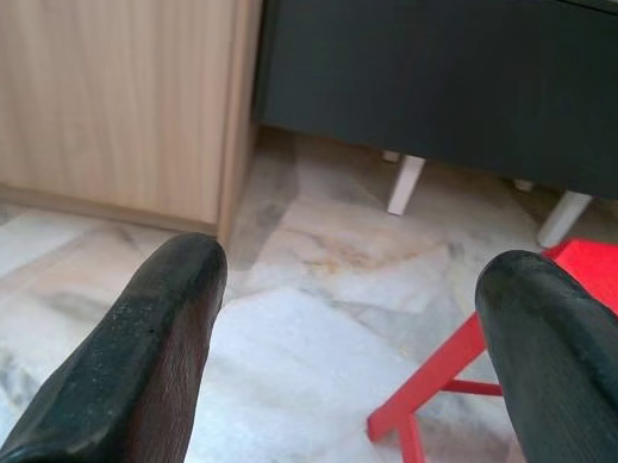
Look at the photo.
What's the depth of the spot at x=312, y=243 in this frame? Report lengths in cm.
about 101.4cm

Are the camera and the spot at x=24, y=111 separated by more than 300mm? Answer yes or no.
yes

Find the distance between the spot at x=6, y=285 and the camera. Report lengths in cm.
about 80.0cm

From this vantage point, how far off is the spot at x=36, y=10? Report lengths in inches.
about 25.8in

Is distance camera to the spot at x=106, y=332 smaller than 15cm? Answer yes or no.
yes

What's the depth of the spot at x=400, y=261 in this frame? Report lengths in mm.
about 1027mm

